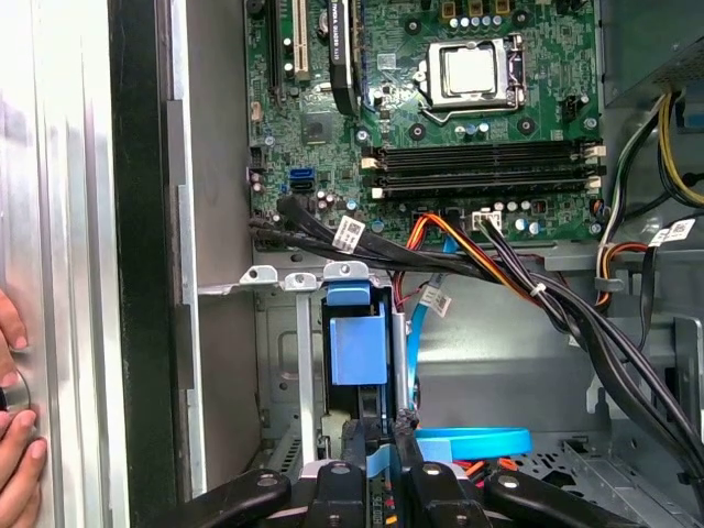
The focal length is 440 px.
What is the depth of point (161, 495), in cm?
15.6
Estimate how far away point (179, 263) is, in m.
0.160
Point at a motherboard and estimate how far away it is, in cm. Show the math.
Location: (397, 110)
Opposite edges: (250, 121), (598, 121)
Span in the image = 598 - 250 = 348 px
True span ~ 24.2 cm
Depth = focal length * true span / span in the image = 440 * 24.2 / 348 = 30.6 cm
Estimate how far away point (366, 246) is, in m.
0.241
